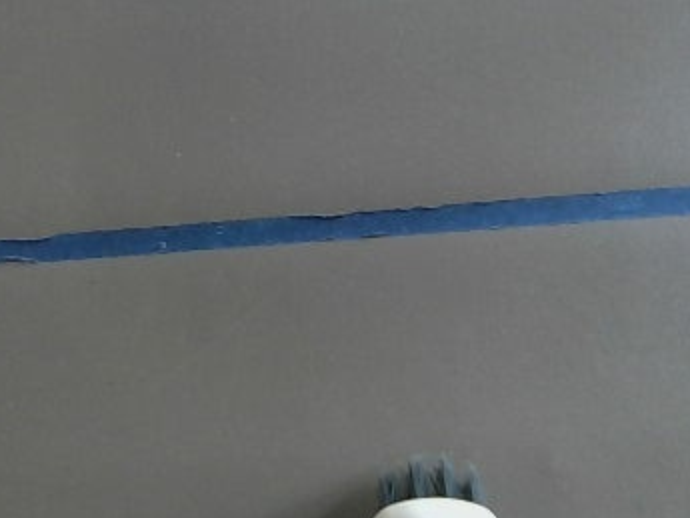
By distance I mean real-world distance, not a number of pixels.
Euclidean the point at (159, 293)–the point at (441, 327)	10.2 cm
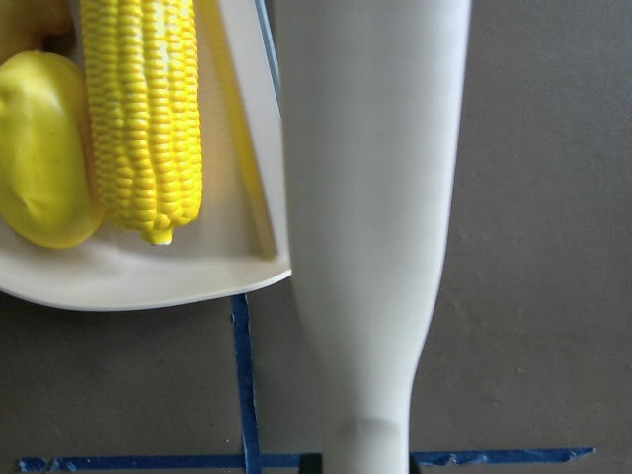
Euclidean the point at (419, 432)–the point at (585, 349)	11.3 cm
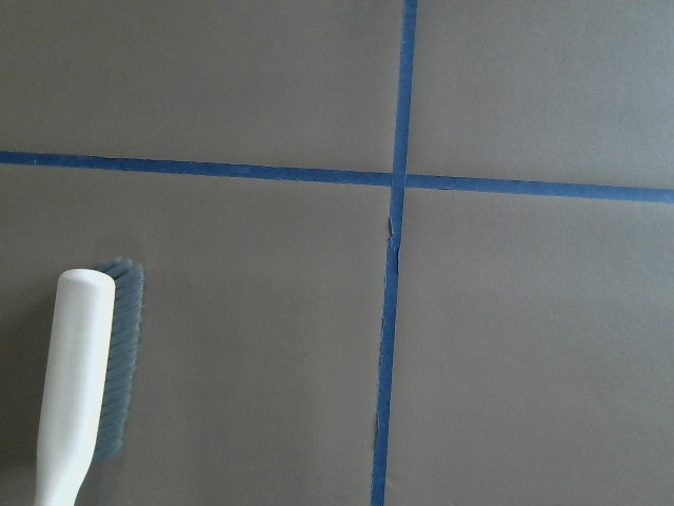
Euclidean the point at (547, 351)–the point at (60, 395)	34.3 cm
